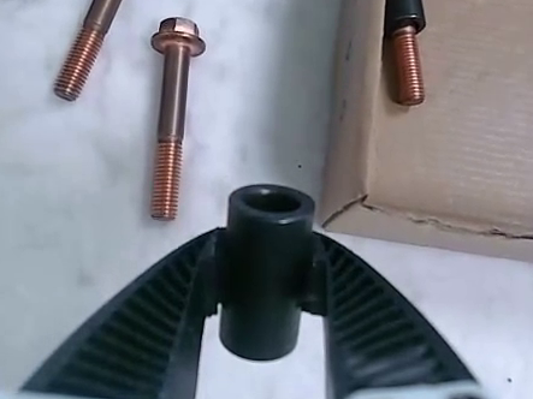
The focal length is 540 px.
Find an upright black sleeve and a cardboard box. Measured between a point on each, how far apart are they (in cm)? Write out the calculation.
Upright black sleeve: pixel (266, 284), depth ≈ 11.7 cm
Cardboard box: pixel (353, 55), depth ≈ 19.0 cm
Offset in the image plane ≈ 6.9 cm
Depth offset = 19.0 - 11.7 = 7.3 cm
Total distance = √(offset in the image plane² + depth offset²) = √(6.9² + 7.3²) = 10.0 cm
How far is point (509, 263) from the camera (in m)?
0.206
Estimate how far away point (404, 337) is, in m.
0.093
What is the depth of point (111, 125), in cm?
20.2
